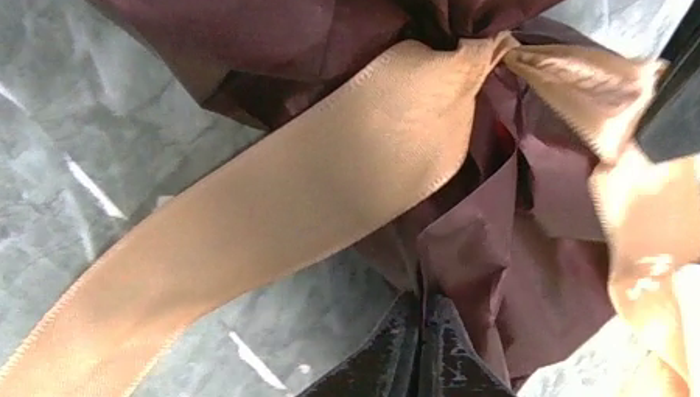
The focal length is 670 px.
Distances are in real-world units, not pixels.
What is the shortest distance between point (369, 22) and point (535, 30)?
50 millimetres

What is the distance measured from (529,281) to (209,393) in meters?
0.088

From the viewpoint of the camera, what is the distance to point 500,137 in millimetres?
142

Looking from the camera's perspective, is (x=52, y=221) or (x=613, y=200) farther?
(x=52, y=221)

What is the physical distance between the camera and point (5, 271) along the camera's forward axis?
0.498 feet

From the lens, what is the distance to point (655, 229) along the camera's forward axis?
13.8 centimetres

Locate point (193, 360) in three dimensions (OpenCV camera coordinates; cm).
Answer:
(-3.9, 4.1, 17.6)

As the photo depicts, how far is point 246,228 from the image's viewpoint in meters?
0.142

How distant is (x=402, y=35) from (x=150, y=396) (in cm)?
11.0

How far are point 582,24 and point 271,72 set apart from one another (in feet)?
0.403

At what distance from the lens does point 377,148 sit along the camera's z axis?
122 millimetres

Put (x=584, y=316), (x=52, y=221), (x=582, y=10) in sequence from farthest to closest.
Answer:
(x=582, y=10) > (x=584, y=316) > (x=52, y=221)

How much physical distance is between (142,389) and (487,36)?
11.8 cm

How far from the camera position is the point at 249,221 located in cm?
14.1

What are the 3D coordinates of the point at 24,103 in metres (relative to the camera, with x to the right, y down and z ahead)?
(-0.063, -0.019, 0.145)

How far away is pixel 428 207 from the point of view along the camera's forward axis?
13.8cm

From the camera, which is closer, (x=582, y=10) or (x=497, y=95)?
(x=497, y=95)

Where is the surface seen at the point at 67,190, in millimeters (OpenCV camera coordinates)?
(-59, -1, 153)

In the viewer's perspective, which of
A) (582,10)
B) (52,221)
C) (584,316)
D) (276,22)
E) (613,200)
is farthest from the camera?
(582,10)

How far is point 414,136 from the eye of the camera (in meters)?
0.120

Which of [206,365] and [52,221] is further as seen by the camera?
[206,365]

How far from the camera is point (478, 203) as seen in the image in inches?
5.36

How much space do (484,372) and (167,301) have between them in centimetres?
8.7
